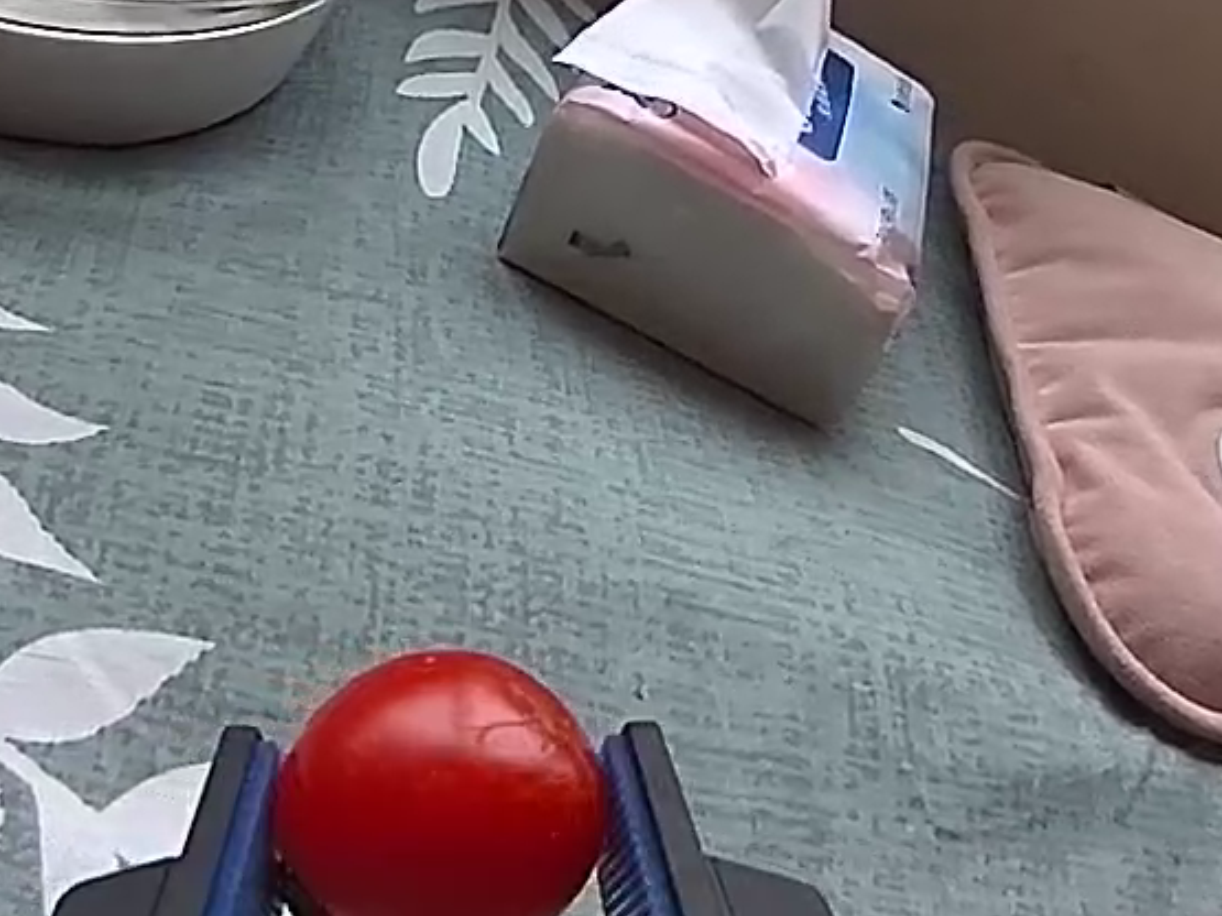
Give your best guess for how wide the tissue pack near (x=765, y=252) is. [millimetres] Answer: Approximately 91 millimetres
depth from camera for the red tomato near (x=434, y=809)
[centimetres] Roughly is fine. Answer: Approximately 11 centimetres
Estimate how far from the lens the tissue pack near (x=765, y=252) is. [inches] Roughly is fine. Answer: Approximately 12 inches
